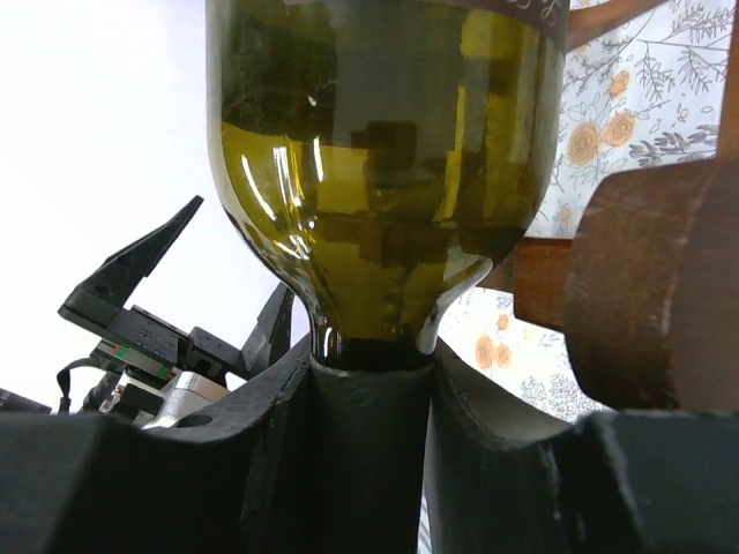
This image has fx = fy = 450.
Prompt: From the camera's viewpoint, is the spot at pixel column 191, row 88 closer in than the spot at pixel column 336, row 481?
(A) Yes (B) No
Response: (B) No

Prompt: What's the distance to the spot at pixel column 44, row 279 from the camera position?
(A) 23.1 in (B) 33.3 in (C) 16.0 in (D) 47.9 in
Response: (A) 23.1 in

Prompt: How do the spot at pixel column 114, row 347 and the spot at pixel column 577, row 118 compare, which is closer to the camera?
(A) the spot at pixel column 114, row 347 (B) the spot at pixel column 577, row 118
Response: (A) the spot at pixel column 114, row 347

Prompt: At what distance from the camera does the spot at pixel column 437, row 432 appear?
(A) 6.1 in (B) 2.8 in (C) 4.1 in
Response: (C) 4.1 in

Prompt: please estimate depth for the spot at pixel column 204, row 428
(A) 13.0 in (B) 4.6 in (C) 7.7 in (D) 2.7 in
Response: (D) 2.7 in

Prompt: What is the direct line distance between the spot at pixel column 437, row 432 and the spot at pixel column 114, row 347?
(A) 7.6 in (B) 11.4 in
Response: (A) 7.6 in

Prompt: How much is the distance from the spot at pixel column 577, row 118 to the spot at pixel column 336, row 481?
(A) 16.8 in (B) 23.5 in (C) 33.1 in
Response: (A) 16.8 in

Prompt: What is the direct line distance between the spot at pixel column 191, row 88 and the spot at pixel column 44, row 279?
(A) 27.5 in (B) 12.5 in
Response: (B) 12.5 in

